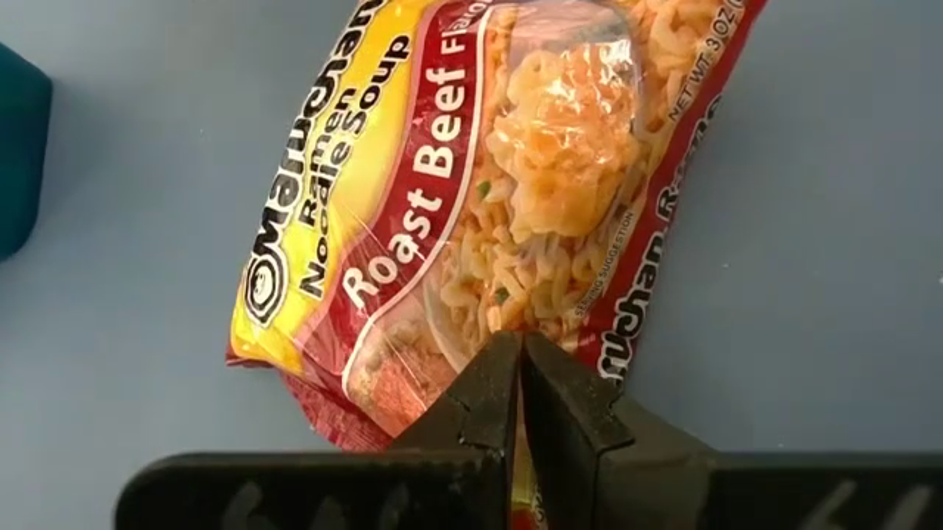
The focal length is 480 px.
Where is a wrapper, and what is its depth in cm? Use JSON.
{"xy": [503, 119], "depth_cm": 9.8}
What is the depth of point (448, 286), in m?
0.101
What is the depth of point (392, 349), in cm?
10.4
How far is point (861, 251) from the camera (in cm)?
10.3
